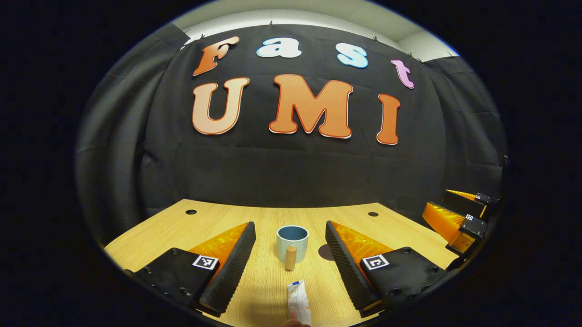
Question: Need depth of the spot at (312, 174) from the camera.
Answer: 682 mm.

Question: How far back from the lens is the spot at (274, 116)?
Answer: 633 mm.

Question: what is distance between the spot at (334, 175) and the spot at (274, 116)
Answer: 433 mm.

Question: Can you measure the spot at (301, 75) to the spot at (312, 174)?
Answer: 597 mm.

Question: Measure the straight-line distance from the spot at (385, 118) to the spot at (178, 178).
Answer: 1240 mm.

